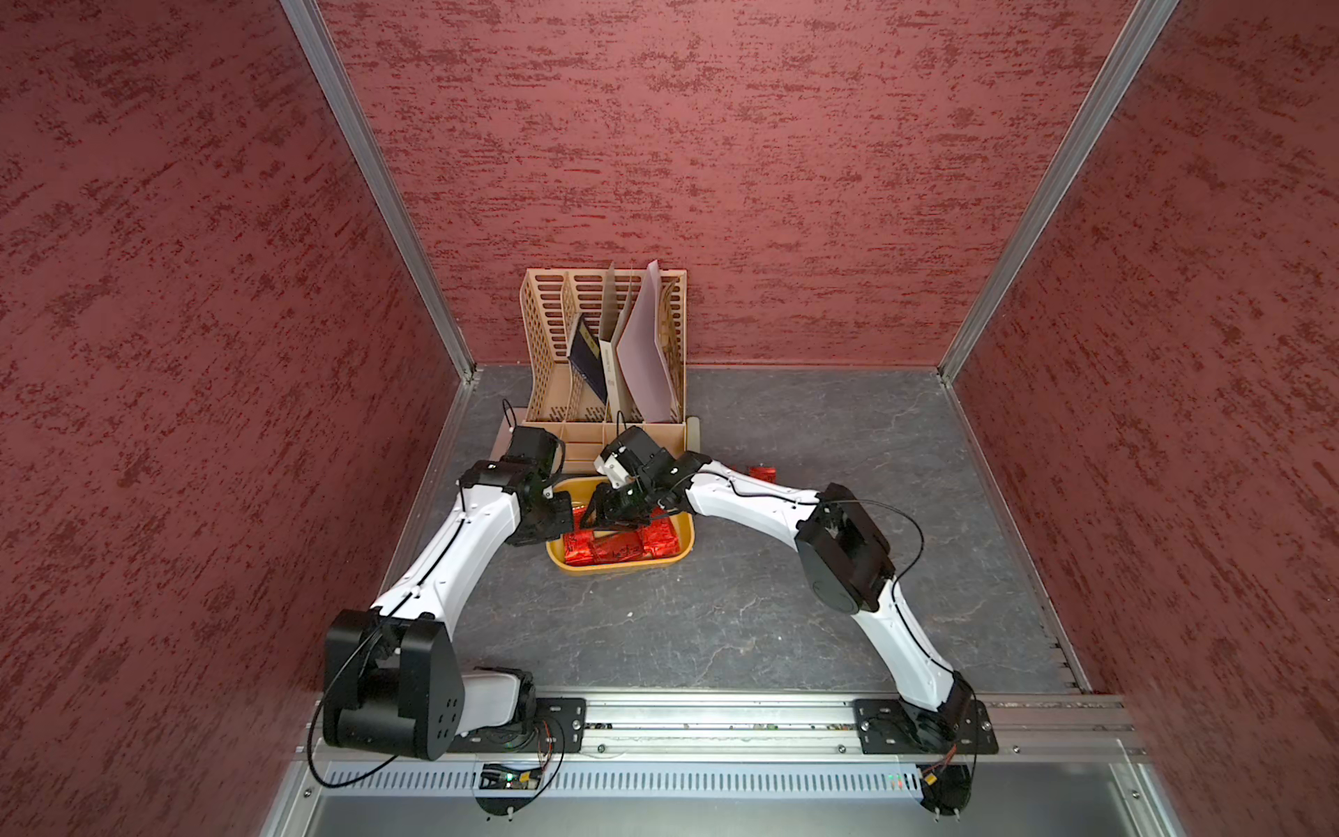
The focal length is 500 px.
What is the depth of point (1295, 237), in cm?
56.0
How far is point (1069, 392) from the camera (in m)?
0.890
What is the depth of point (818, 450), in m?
1.084
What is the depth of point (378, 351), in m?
0.928
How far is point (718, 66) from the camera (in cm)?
76.8
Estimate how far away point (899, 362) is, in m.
1.267
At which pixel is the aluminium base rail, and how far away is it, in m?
(666, 768), 0.742 m
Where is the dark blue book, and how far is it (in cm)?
(585, 352), 101.5 cm
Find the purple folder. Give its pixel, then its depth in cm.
(642, 351), 96.5 cm
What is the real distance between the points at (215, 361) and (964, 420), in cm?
136.6
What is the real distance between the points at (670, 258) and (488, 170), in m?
0.366
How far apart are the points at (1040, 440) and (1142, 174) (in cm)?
45.6
